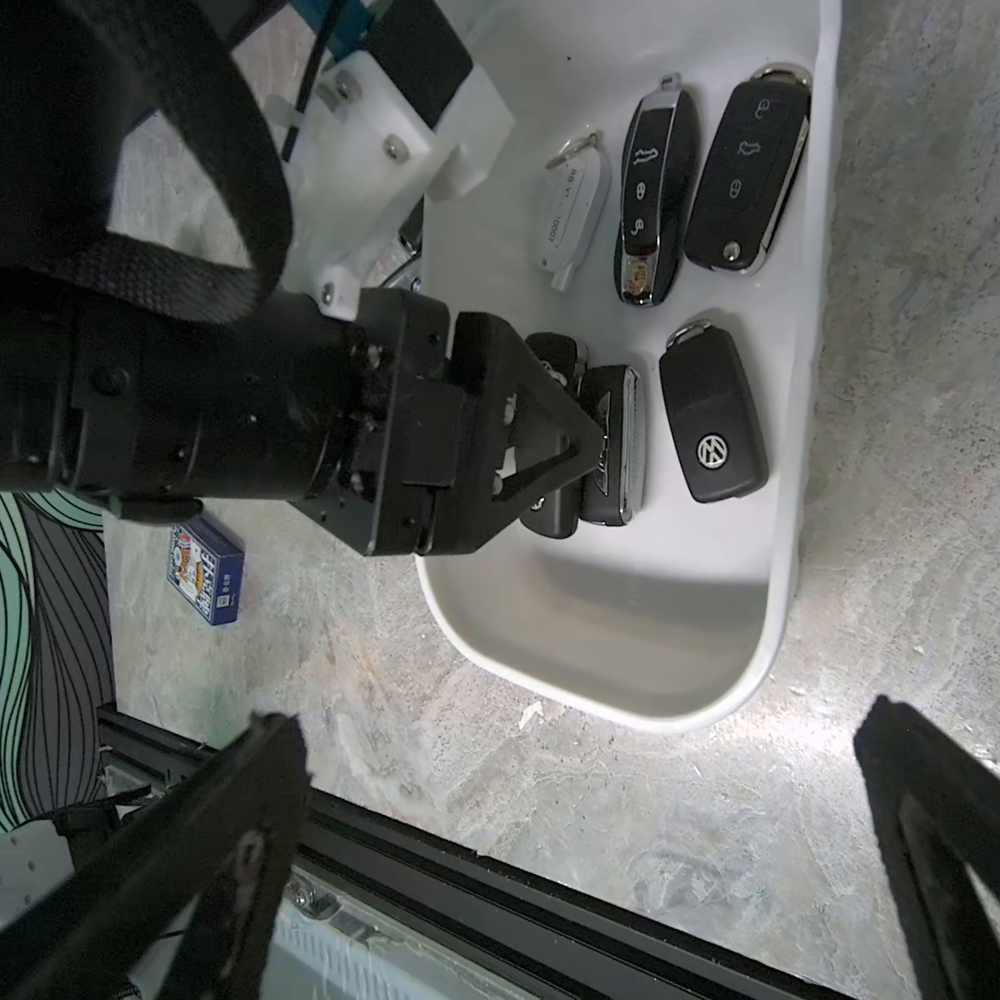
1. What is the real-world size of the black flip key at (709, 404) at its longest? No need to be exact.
7 cm
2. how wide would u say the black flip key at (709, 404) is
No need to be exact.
3 cm
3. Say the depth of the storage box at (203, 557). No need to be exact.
46 cm
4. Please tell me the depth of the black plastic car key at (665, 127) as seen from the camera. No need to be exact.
24 cm
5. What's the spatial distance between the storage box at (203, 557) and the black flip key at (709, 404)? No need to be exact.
44 cm
